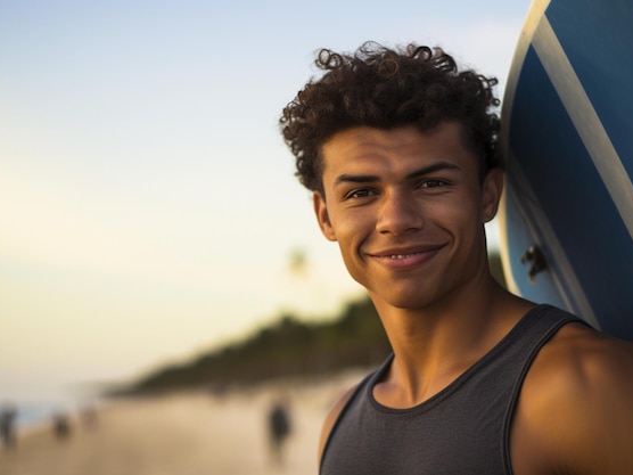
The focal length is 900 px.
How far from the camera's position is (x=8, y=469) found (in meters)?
33.7

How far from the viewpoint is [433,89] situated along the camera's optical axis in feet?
7.97

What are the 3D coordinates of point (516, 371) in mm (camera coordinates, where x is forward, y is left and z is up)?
(2063, -458, -308)

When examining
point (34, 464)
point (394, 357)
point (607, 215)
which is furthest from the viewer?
point (34, 464)

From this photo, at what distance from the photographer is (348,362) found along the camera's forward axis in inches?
2634

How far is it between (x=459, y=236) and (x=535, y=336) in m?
0.34

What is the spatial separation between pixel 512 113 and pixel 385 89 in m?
0.43

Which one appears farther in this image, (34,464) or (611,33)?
(34,464)

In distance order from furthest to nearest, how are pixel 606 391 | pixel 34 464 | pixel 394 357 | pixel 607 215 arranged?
pixel 34 464
pixel 394 357
pixel 607 215
pixel 606 391

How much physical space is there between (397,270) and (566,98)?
1.99ft

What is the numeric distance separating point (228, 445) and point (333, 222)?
36.9 metres

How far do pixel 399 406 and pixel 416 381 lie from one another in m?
0.08

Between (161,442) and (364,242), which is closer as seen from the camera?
(364,242)

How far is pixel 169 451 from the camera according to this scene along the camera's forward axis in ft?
124

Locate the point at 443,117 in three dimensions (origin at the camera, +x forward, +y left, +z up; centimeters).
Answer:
(238, -34, 32)

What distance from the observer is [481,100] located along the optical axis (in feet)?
8.71

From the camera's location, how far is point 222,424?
51094 millimetres

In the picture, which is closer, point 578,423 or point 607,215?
point 578,423

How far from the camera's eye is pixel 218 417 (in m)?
57.3

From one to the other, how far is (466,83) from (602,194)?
1.88 feet

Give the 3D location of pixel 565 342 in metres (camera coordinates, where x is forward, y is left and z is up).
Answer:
(2.01, -0.56, -0.23)

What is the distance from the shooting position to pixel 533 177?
8.49 ft

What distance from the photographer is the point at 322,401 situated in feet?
159
